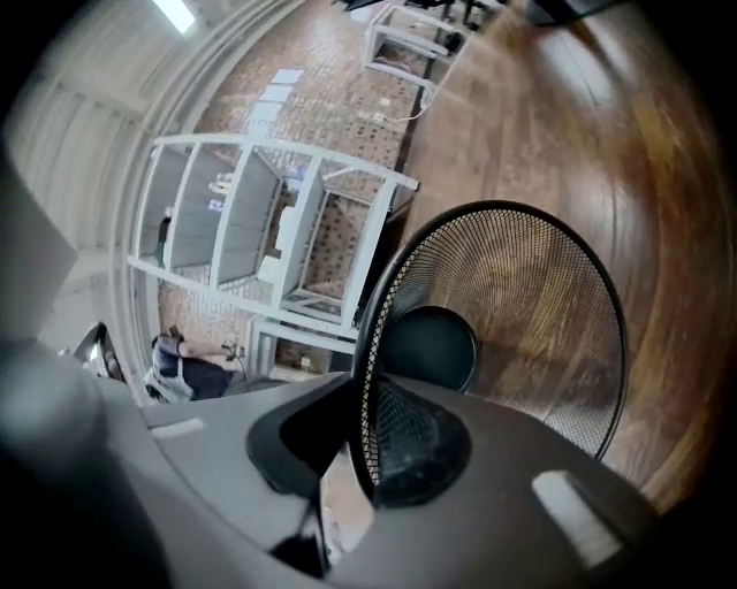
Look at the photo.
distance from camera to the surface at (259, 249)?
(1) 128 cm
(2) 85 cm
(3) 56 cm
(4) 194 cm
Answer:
1
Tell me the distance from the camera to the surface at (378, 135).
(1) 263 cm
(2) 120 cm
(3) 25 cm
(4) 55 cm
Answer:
2
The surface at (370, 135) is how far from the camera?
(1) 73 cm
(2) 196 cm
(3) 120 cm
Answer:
3
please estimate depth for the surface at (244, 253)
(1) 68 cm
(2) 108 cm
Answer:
2
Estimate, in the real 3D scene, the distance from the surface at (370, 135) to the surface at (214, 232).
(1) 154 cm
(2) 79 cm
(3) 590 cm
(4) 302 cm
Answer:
1
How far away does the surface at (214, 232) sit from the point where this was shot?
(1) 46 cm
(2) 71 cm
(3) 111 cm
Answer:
3
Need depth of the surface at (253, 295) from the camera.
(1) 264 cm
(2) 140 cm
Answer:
2
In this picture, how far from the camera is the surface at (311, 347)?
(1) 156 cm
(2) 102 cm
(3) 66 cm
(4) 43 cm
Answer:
1
